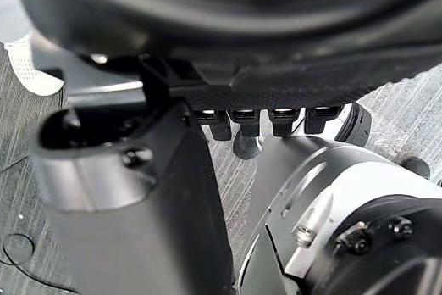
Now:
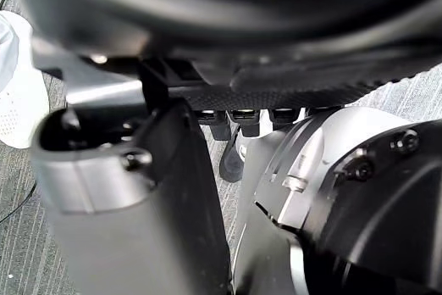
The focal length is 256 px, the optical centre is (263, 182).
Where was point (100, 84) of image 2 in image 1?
moved
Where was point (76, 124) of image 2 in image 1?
on the gripper
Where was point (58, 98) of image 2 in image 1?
hidden
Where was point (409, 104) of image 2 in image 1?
[435, 107]
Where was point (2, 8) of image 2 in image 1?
out of view
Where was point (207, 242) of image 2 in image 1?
on the gripper
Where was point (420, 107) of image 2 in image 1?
out of view
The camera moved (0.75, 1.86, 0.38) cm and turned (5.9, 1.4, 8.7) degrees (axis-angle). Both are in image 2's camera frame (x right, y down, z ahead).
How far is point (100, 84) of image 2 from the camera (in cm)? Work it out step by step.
Match in image 1: it moved, so can't triangulate
Depth by eye ≈ 4.9 cm
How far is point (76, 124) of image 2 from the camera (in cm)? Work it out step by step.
Match in image 1: it moves with the camera, so can't triangulate
Depth by eye ≈ 5.2 cm
